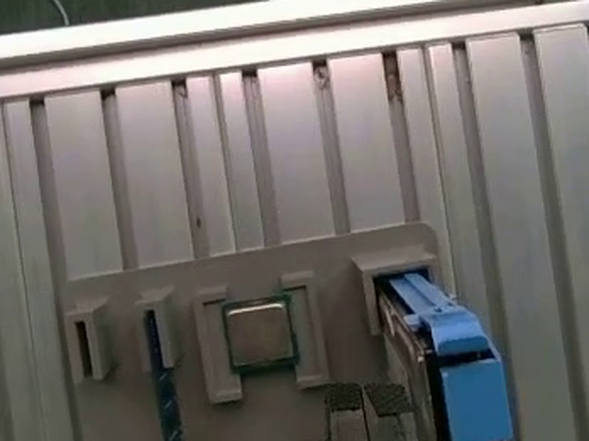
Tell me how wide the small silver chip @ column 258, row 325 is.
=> 1.4 in
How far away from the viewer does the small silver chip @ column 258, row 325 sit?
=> 13.9 in
